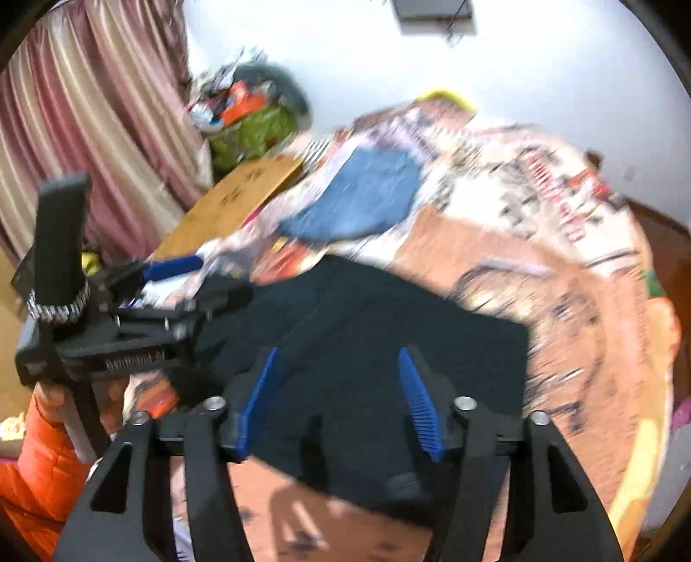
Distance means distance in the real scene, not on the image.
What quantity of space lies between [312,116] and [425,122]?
49.79 inches

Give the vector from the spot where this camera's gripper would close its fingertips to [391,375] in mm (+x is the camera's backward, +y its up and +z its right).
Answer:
(-79, -36, 43)

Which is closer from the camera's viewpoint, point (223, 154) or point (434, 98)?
point (434, 98)

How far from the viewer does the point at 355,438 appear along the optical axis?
6.83 inches

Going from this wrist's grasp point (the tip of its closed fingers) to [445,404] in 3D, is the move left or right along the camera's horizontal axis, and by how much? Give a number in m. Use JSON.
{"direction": "right", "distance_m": 0.034}

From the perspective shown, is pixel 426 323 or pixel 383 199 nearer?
pixel 426 323

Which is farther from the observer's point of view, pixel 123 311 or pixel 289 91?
pixel 289 91

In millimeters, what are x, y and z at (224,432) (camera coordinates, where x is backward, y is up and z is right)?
(-66, -43, -34)

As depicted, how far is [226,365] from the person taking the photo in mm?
259

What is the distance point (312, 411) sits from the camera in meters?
0.196

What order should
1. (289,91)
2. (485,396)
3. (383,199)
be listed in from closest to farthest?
(485,396) → (383,199) → (289,91)

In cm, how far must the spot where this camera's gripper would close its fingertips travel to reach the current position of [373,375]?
9.4

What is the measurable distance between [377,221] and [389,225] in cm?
2.9

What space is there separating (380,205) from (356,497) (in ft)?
1.476

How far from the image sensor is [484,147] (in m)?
0.512

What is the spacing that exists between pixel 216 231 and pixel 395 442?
27.20 inches

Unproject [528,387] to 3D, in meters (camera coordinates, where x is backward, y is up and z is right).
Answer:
(-0.190, -0.093, 0.178)

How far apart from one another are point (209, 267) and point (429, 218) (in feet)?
1.257

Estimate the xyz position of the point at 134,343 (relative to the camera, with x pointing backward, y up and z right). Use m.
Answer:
(-0.102, -0.028, -0.101)

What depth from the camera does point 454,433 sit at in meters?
0.064

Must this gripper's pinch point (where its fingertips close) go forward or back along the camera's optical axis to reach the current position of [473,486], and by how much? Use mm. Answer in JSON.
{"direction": "back", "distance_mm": 86}

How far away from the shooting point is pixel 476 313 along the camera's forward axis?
238 mm

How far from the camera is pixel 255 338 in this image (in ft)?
0.915

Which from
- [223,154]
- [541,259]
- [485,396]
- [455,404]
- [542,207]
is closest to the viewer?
[455,404]

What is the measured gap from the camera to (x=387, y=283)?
28.4 centimetres

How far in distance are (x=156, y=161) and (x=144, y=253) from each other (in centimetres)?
60.5

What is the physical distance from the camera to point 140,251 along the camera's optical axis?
1.286 metres
